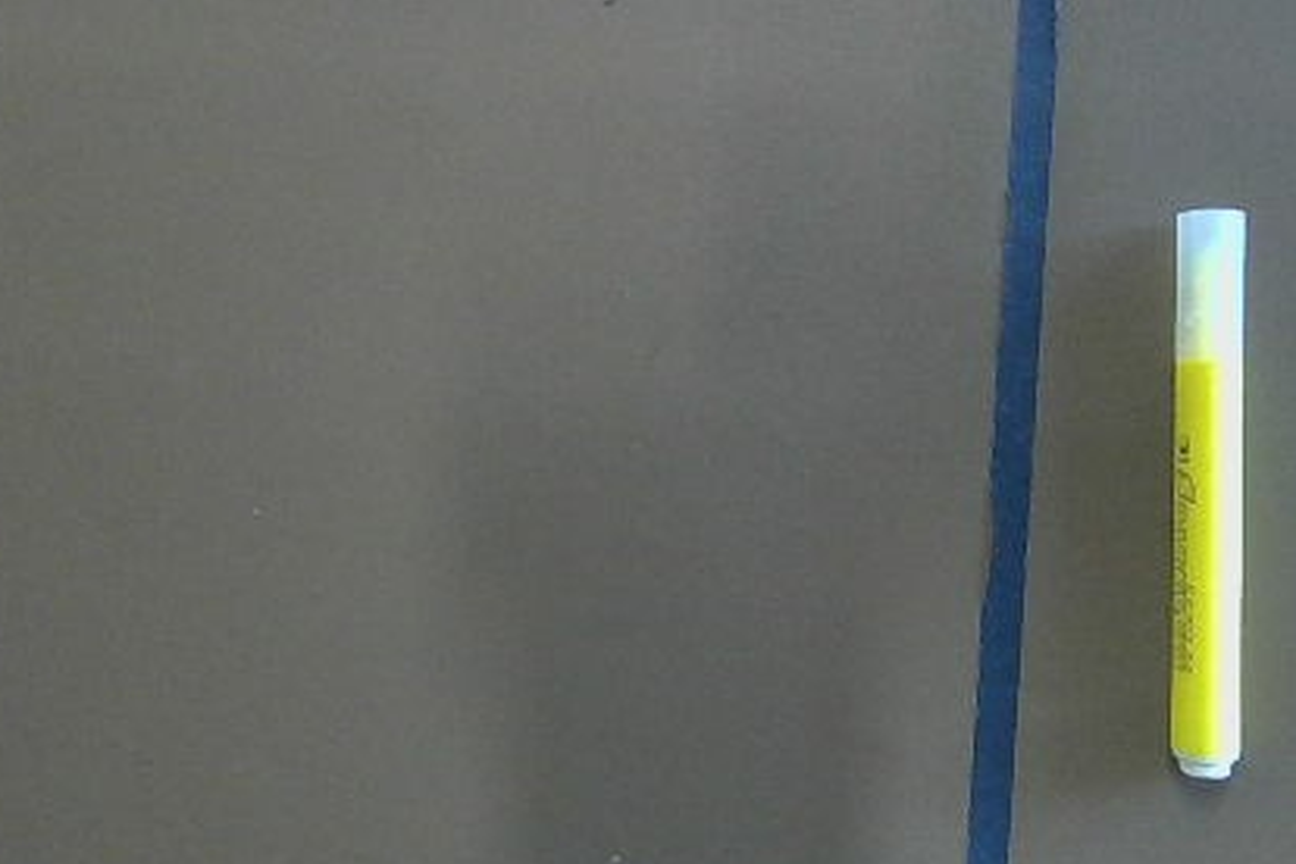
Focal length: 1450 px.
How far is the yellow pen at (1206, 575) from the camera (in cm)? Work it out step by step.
Actual span ≈ 13.2 cm
Edges: (1205, 778), (1209, 211)
Span in the image = √((1209 − 1205)² + (778 − 211)²) = 567 px
Depth = focal length × actual span ÷ span in the image = 1450 × 13.2 ÷ 567 = 33.8 cm
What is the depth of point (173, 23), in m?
0.390
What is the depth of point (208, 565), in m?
0.385
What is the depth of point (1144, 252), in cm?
35.2
